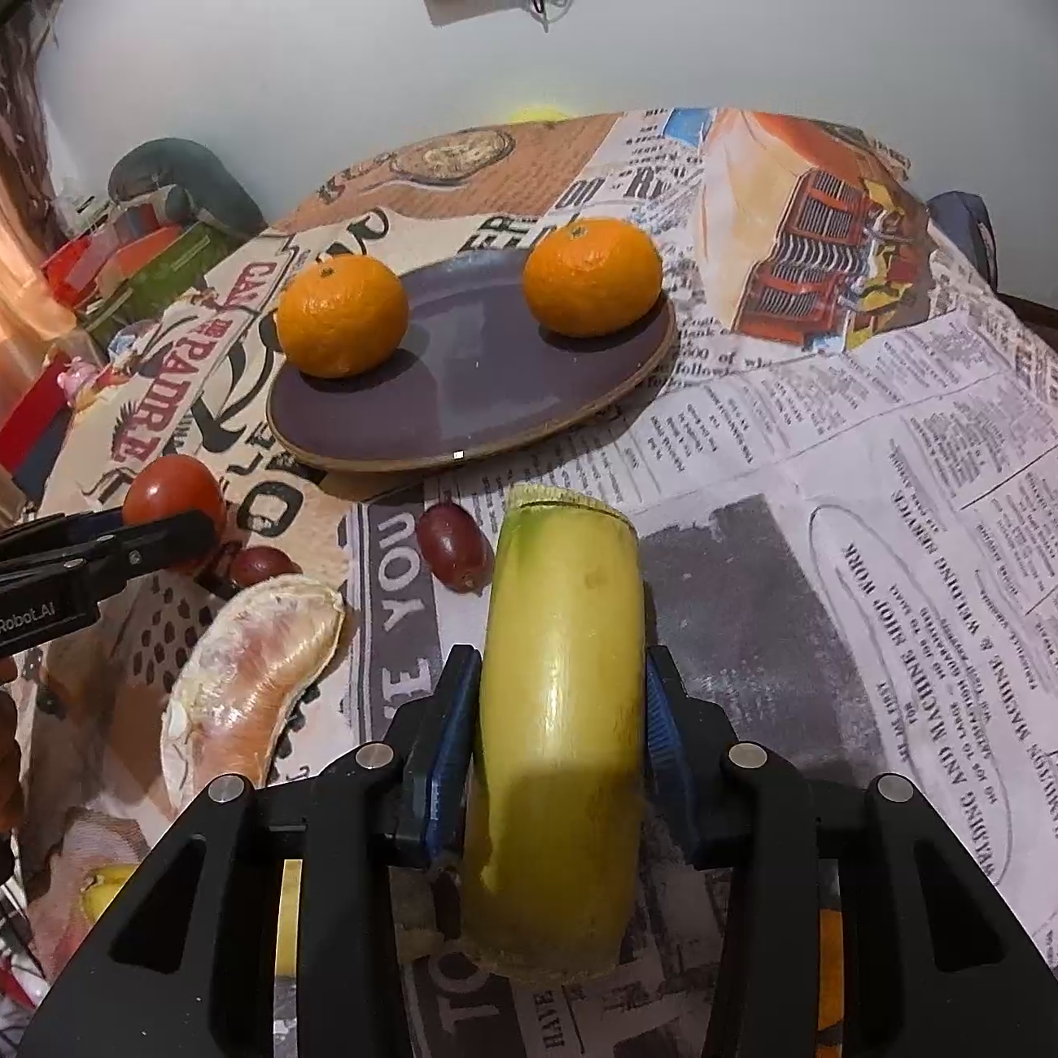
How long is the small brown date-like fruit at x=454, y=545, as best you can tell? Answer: About 0.030 metres.
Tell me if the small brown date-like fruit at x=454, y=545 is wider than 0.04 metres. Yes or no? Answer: No.
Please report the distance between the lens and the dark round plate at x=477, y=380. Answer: About 0.212 metres.
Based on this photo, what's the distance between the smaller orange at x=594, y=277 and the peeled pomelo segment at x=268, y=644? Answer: About 0.183 metres.
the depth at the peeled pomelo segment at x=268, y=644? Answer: About 0.139 metres.
